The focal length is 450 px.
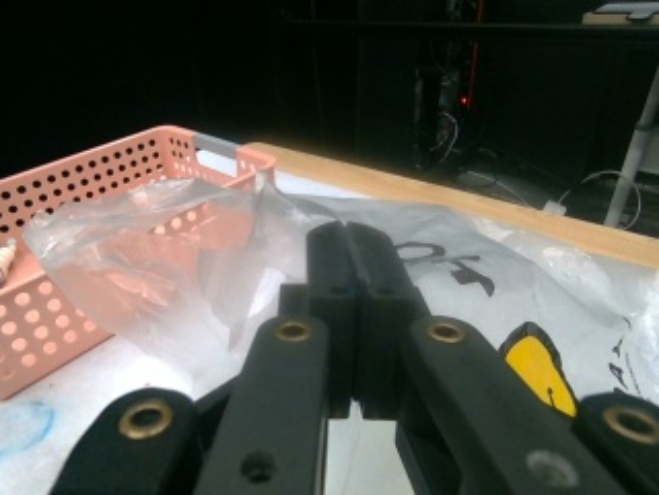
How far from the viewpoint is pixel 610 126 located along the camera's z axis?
1548mm

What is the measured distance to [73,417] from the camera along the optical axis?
28.7 centimetres

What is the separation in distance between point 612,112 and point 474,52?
0.653 m

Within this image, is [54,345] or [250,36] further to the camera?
[250,36]

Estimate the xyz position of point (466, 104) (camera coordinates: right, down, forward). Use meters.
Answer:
(0.608, -0.640, 2.027)

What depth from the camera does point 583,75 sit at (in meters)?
1.576

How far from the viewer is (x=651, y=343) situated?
284 millimetres

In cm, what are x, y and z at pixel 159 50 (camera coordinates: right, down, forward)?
(-47.3, -54.6, 121.5)

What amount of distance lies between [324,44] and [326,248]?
1.497m

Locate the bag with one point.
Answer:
[171,269]

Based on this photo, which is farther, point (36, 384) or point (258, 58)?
point (258, 58)

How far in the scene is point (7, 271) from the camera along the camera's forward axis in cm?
42.0

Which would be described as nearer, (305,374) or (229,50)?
(305,374)

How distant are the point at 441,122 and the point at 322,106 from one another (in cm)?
64.1

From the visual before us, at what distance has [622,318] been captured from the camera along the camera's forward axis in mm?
299

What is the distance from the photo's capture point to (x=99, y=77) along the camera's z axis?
1.086 metres

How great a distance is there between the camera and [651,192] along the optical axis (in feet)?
5.858

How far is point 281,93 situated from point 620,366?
57.46 inches
